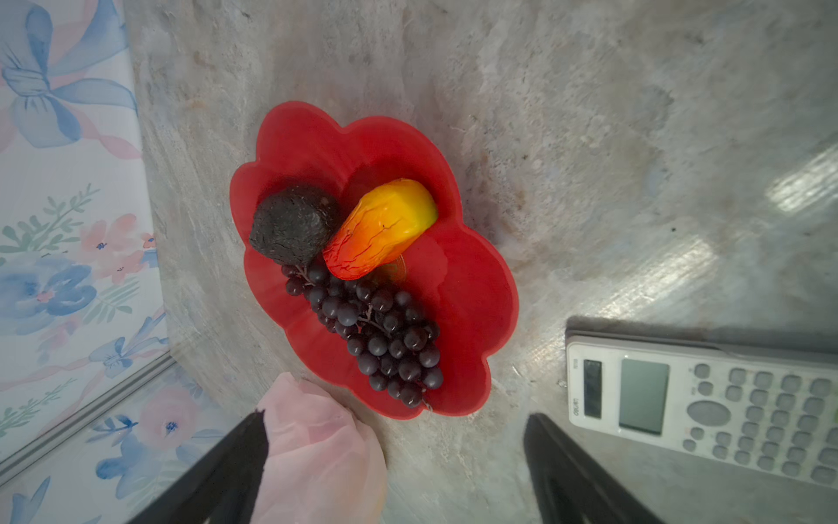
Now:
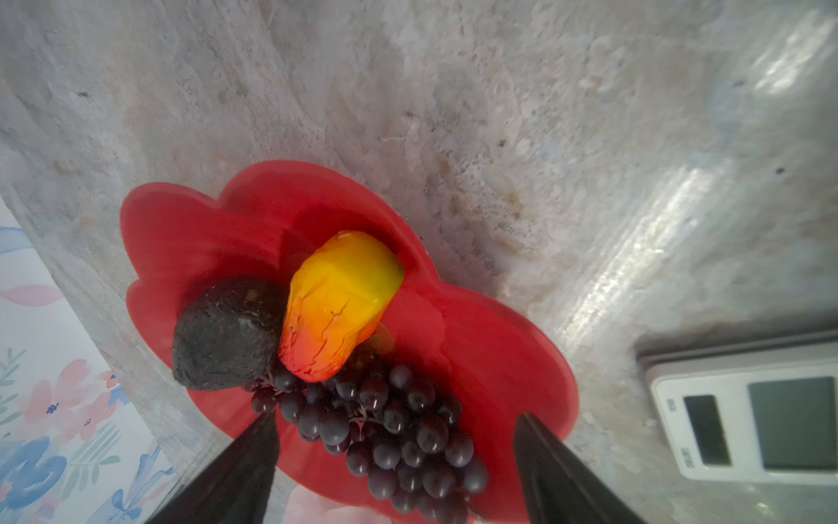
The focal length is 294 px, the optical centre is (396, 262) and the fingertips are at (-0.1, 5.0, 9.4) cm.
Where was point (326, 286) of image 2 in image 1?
[387, 207]
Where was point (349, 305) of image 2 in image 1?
[397, 224]
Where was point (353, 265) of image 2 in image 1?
[410, 199]
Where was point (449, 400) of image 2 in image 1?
[432, 324]
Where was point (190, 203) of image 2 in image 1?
[321, 124]
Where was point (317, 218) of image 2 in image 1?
[392, 164]
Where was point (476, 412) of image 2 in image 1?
[447, 338]
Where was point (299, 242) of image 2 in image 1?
[367, 177]
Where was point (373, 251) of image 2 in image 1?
[424, 196]
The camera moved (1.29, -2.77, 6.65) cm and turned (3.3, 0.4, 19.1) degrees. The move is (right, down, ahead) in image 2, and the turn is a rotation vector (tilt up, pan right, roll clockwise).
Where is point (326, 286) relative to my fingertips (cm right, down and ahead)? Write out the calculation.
Same point in image 1: (387, 207)
Lens distortion: small, but non-square pixels can throw off triangulation
Depth ≈ 12.2 cm
Right of the camera = (x − centre x) × depth / focal length = (326 − 396) × 12.2 / 294 = -2.9 cm
Down from the camera = (y − centre y) × depth / focal length = (286 − 262) × 12.2 / 294 = 1.0 cm
From the fingertips = (right, down, depth) − fingertips = (-2.9, 1.0, 12.2) − (-0.1, 5.0, 9.4) = (-2.8, -4.0, 2.8) cm
Between the fingers? no
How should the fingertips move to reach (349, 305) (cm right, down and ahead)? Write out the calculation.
Same point in image 1: (397, 224)
Lens distortion: small, but non-square pixels can throw off triangulation
Depth ≈ 12.3 cm
Right of the camera = (x − centre x) × depth / focal length = (349 − 396) × 12.3 / 294 = -2.0 cm
Down from the camera = (y − centre y) × depth / focal length = (305 − 262) × 12.3 / 294 = 1.8 cm
From the fingertips = (right, down, depth) − fingertips = (-2.0, 1.8, 12.3) − (-0.1, 5.0, 9.4) = (-1.9, -3.2, 2.9) cm
Between the fingers? no
